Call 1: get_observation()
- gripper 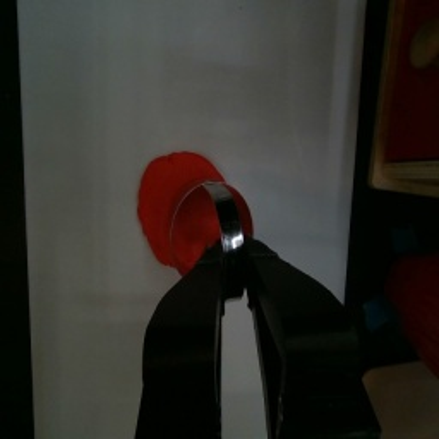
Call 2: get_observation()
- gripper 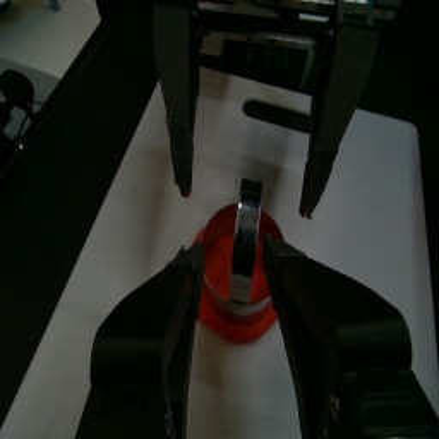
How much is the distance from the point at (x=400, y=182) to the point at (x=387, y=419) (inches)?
About 10.1 inches apart.
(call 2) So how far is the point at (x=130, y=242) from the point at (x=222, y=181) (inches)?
That's roughly 3.7 inches.
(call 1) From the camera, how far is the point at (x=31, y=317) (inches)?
The point at (x=31, y=317) sits about 8.7 inches away.
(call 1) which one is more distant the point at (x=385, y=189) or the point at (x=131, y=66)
Farther: the point at (x=385, y=189)
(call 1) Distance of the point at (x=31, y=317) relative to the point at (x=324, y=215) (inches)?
Around 10.3 inches.
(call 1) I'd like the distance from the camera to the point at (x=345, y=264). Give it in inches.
The depth is 10.0 inches.
